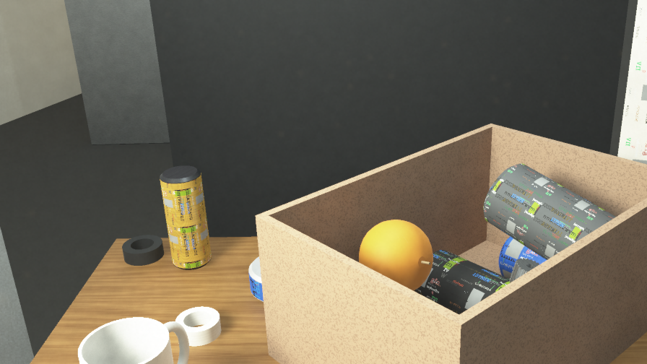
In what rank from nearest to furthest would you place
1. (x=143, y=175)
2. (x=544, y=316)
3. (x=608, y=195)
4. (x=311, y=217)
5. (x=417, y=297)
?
1. (x=417, y=297)
2. (x=544, y=316)
3. (x=311, y=217)
4. (x=608, y=195)
5. (x=143, y=175)

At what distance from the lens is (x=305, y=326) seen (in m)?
0.683

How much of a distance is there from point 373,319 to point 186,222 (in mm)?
390

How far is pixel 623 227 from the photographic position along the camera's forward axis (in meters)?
0.650

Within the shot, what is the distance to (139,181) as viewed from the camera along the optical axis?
2808 millimetres

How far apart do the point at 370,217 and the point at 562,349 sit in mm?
255

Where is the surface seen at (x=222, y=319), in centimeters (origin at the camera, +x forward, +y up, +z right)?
(82.7, -16.4, -12.1)

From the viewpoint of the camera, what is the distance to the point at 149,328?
2.157ft

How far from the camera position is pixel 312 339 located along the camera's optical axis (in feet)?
2.229

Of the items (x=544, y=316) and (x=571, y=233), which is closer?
(x=544, y=316)

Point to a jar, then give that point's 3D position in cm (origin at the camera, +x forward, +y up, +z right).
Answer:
(540, 211), at (74.0, -3.1, 23.1)

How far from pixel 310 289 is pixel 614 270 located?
290mm

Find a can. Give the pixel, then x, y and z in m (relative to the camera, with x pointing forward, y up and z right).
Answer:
(185, 217), at (0.902, -0.045, -0.179)

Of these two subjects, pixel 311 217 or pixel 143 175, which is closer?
pixel 311 217

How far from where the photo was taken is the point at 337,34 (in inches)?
49.34

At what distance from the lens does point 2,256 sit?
105.4cm

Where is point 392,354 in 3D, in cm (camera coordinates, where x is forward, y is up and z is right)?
(58.5, -14.5, 5.8)

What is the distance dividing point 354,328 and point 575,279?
0.201 meters

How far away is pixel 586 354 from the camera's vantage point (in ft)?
2.215
